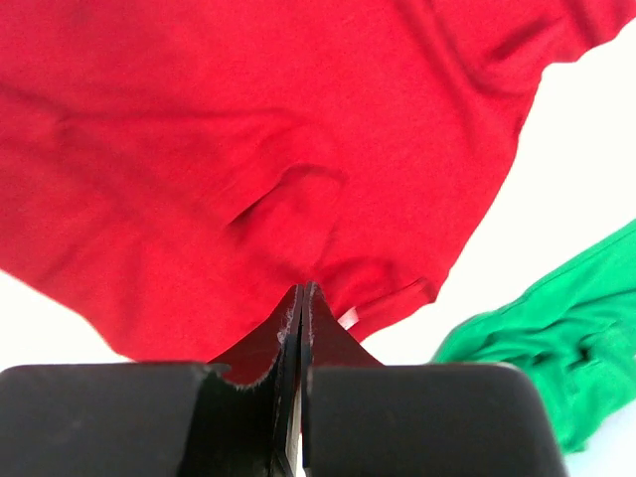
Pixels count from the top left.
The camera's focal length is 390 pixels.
Input: I'm trying to figure out if point [271, 126] or point [507, 146] is closer to the camera. Which?
Output: Point [271, 126].
Input: Assess if point [486, 134] is at a larger distance from the camera than point [599, 321].
Output: No.
Input: Estimate depth: point [484, 145]. No need to be exact.
Output: 28 centimetres.
Input: From this vantage point, how far off is point [486, 101]? No need to be exact.
Output: 27 centimetres.
Input: What's the depth of point [158, 52] in this frame? No need to be exact.
Output: 22 centimetres.
